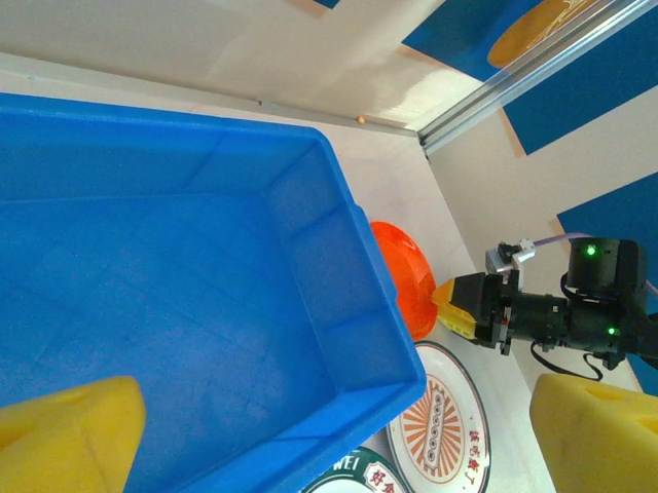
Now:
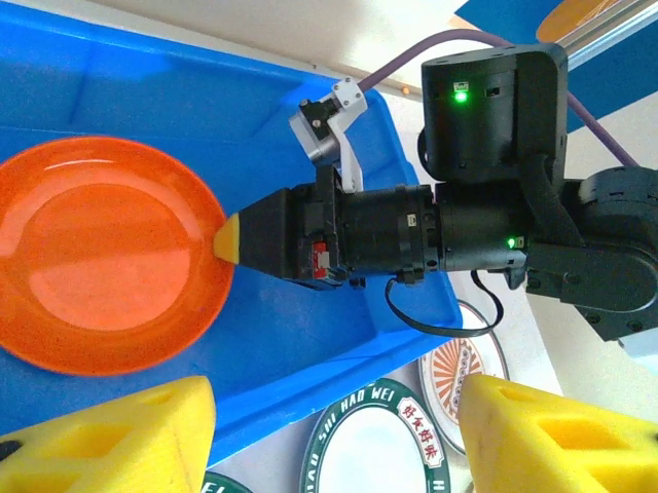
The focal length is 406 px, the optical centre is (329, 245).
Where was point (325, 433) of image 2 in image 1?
out of view
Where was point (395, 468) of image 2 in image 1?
out of view
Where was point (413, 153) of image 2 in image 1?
[371, 186]
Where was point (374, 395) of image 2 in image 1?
[338, 467]
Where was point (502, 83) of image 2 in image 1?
moved
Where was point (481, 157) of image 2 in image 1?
moved
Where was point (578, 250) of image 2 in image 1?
moved
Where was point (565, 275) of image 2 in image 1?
moved
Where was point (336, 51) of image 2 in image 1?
[282, 87]
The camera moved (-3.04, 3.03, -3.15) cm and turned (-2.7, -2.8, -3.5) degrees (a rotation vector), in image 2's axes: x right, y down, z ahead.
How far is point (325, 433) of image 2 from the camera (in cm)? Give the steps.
In image 1: out of view, so can't triangulate
Depth: about 33.1 cm
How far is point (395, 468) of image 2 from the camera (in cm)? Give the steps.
In image 1: out of view, so can't triangulate
Depth: about 37.6 cm
